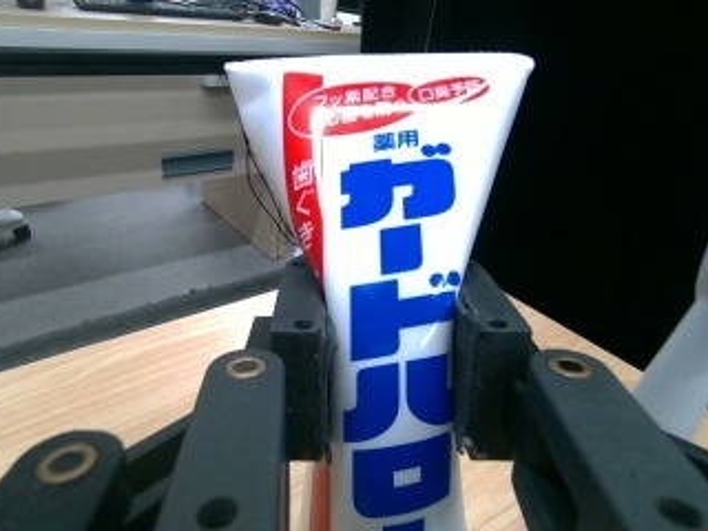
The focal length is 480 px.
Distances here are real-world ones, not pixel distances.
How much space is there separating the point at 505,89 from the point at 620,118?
69.7 cm

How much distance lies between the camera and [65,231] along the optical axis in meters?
1.538

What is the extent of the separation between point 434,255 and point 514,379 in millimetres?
24

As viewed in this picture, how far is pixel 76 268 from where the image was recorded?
53.89 inches

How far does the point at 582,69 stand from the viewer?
2.251ft

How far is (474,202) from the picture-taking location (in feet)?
0.286

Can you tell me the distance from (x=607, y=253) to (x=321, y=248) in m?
0.757

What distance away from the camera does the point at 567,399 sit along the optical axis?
0.065m

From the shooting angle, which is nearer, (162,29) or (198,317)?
(198,317)

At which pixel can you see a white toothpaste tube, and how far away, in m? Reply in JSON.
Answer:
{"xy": [392, 275], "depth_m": 0.085}

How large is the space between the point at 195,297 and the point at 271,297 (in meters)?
1.001

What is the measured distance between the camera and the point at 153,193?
1887 mm

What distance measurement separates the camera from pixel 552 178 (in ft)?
2.498

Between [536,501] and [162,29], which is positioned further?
[162,29]

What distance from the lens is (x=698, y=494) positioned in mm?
50

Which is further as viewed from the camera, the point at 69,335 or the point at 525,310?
the point at 69,335

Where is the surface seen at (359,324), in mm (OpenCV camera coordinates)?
(1, 10, 86)

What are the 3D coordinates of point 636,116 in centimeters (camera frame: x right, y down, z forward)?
(37.6, -20.0, 65.7)
